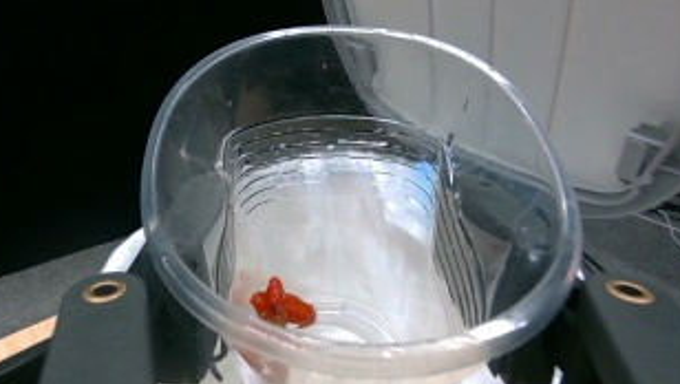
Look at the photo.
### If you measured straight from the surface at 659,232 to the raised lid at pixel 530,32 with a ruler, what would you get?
About 1909 mm

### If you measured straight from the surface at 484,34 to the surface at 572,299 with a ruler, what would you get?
About 181 mm

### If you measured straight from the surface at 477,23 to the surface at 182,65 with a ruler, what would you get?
About 1142 mm

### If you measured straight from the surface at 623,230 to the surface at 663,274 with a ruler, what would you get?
About 222 mm

